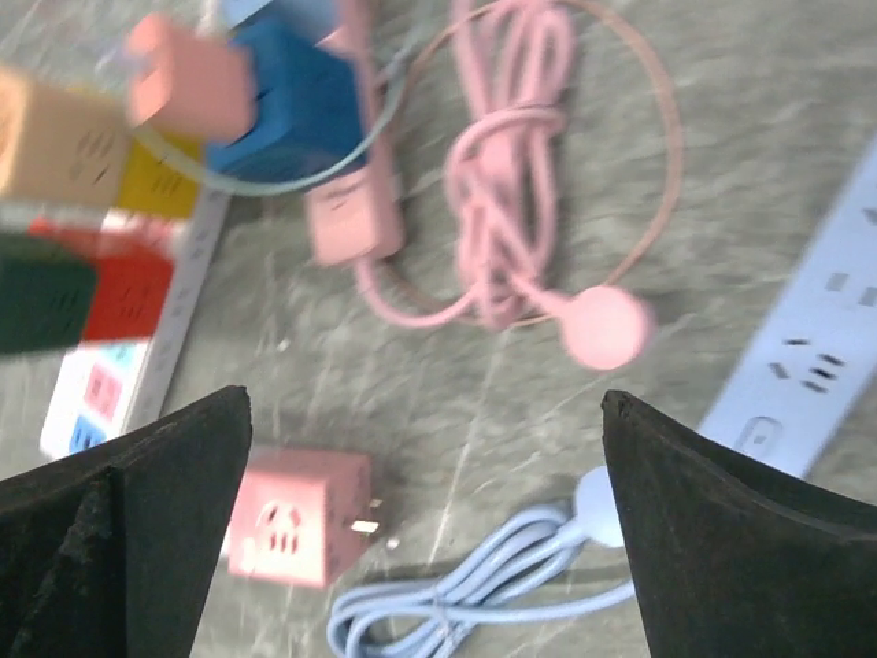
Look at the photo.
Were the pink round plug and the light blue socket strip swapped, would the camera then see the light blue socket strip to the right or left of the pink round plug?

left

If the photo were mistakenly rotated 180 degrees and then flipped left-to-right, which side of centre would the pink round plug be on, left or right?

right

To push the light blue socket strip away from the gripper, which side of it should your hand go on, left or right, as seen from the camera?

left

